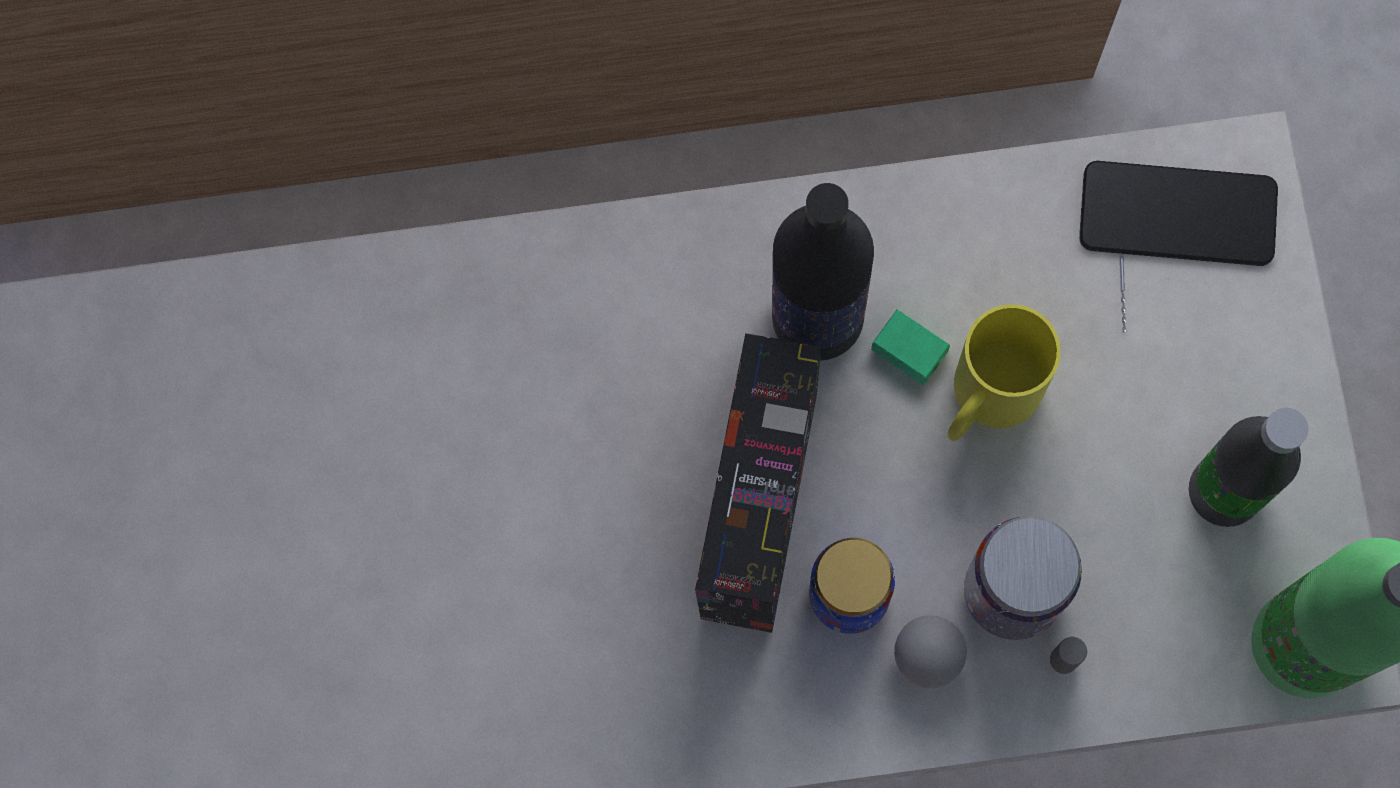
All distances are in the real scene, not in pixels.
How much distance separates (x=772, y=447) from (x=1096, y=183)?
40.2 centimetres

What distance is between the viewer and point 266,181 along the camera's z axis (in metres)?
2.85

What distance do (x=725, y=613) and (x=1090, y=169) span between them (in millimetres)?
488

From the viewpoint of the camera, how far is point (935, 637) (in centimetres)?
183.0

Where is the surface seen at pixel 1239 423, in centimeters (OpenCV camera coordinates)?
(40.5, 2.2, 177.3)

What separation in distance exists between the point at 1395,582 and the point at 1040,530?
11.38 inches

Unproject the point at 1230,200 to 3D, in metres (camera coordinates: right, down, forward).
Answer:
(0.439, -0.160, 1.955)

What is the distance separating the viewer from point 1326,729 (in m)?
2.69

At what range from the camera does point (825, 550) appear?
1.81 metres

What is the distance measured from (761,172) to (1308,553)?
1125 millimetres

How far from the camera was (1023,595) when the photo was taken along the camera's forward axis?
5.785 ft

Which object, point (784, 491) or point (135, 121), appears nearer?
point (784, 491)

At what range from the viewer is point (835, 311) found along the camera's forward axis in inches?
70.76

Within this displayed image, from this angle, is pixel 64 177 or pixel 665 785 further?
pixel 64 177

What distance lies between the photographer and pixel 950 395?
6.336ft

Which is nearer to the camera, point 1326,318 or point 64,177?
point 1326,318

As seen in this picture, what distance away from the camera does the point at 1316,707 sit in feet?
6.12

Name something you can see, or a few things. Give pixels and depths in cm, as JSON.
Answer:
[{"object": "block", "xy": [910, 347], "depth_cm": 191.6}, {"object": "bottle", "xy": [1248, 467], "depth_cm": 174.5}]
